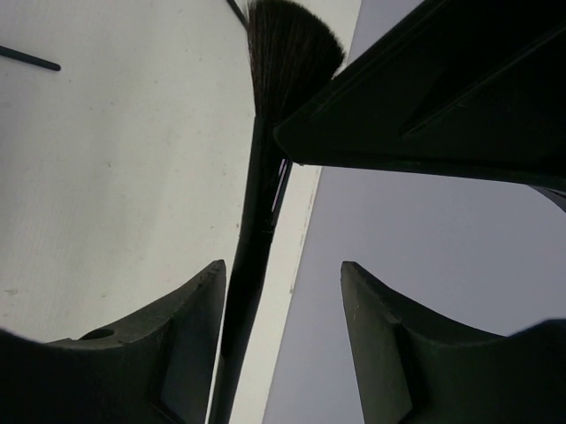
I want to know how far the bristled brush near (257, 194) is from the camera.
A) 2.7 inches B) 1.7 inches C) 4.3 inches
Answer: C
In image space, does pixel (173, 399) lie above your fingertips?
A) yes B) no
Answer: B
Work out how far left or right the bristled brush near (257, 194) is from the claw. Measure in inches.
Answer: 0.3 inches to the left
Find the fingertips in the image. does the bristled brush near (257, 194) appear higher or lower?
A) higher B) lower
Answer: A
